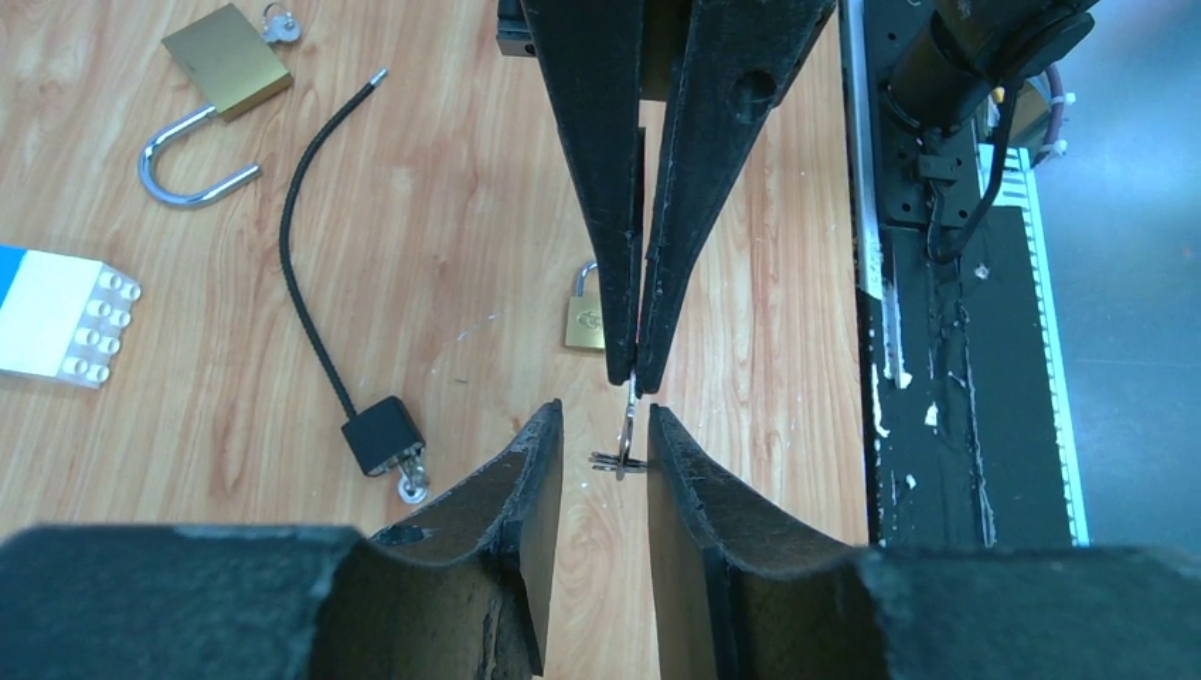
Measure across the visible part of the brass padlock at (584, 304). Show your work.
Actual size ≈ 5.1 cm
Opposite edges: (584, 267), (584, 347)
Apparent size = 347 − 267 = 80 px
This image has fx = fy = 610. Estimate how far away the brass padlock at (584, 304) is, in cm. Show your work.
Distance from the camera = focal length × actual size ÷ apparent size = 610 × 5.1 ÷ 80 = 38.9 cm
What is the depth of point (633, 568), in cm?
33.5
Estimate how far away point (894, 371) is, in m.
0.382
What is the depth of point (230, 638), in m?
0.030
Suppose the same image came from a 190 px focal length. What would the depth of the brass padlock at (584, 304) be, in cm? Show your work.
Distance from the camera = focal length × actual size ÷ apparent size = 190 × 5.1 ÷ 80 = 12.1 cm
